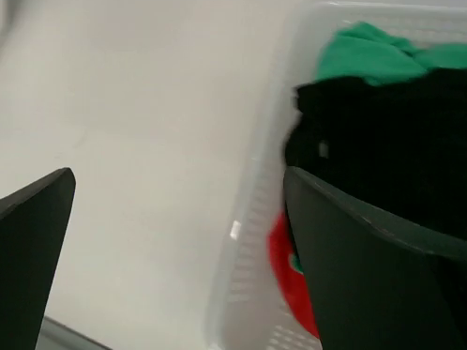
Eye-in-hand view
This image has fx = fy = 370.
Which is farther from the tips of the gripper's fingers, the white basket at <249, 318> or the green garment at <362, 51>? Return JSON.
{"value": "white basket"}
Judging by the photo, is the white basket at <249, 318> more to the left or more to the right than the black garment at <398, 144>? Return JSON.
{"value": "left"}
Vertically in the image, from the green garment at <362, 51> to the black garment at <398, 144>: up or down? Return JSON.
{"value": "down"}
